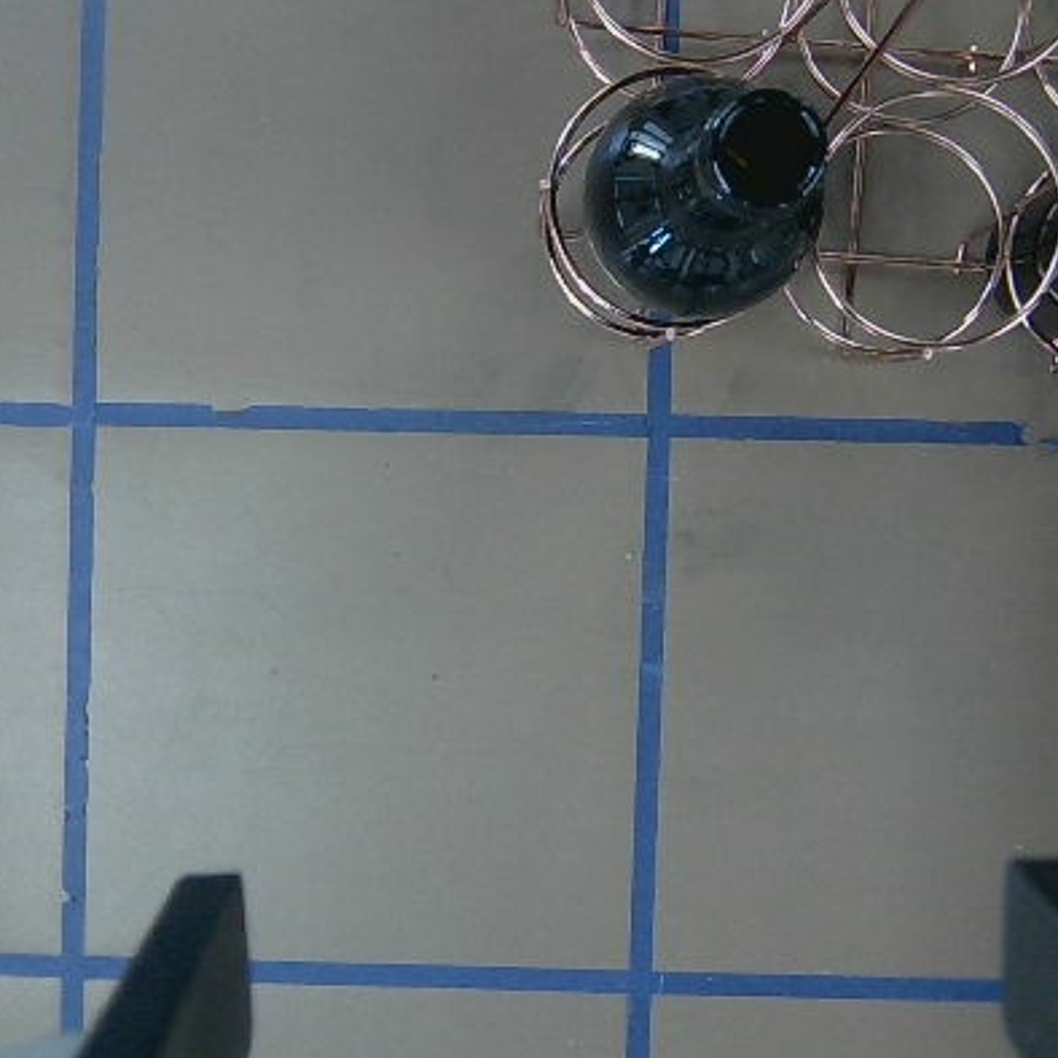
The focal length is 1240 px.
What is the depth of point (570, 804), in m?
0.531
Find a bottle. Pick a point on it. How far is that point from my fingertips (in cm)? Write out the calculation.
Where the fingertips would meet: pixel (617, 896), depth ≈ 16.0 cm
Bottle: pixel (707, 170), depth ≈ 27.4 cm
Forward = object depth − fingertip depth = 27.4 − 16.0 = 11.4 cm
Right of the fingertips ≈ 2.8 cm
Down from the fingertips ≈ -11.7 cm
Straight-line distance = √(forward² + right² + down²) = √(11.4² + 2.8² + (-11.7)²) = 16.6 cm
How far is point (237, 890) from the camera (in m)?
0.145
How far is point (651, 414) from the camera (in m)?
0.527
